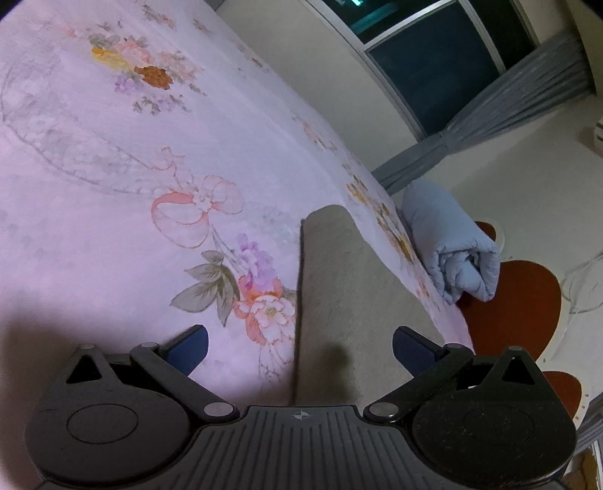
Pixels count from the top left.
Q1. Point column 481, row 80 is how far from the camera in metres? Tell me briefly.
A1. Depth: 1.40 meters.

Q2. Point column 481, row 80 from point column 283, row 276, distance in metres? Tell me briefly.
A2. Around 2.17 meters, point to point.

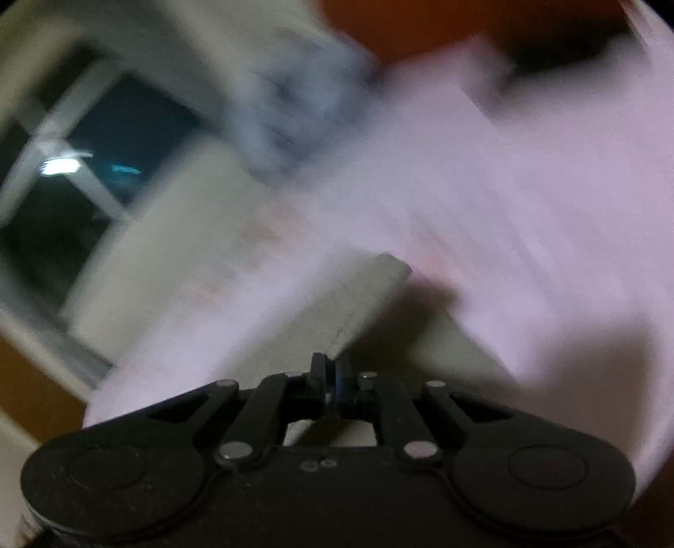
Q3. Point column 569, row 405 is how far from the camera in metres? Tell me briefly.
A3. Depth: 0.11 meters.

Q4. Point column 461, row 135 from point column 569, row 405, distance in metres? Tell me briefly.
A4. Around 0.38 meters, point to point.

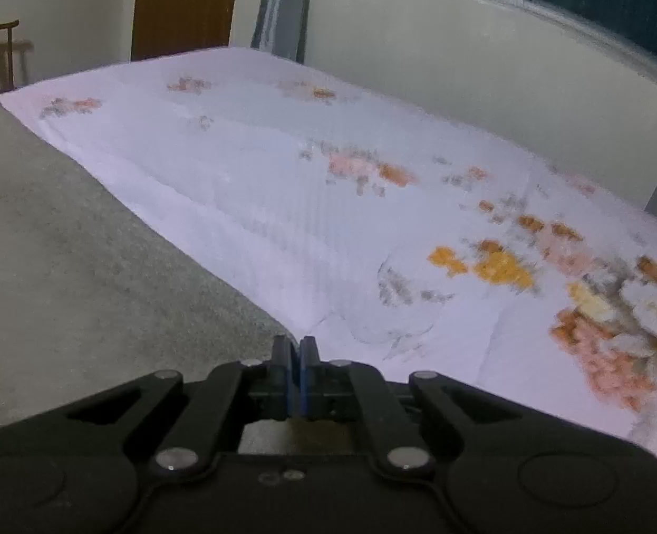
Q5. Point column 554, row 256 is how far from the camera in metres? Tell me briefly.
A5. Depth: 0.41 meters.

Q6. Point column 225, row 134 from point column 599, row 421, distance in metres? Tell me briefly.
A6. Around 0.53 meters, point to point.

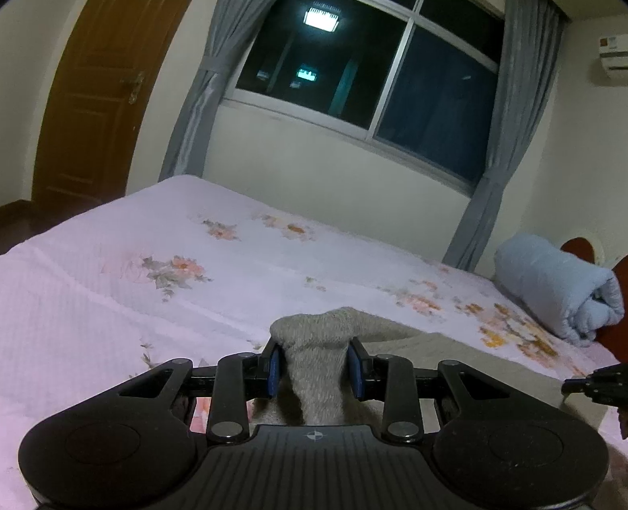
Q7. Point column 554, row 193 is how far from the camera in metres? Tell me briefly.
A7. Depth: 1.48 meters.

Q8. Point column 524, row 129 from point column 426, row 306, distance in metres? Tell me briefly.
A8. Around 1.63 meters, point to point.

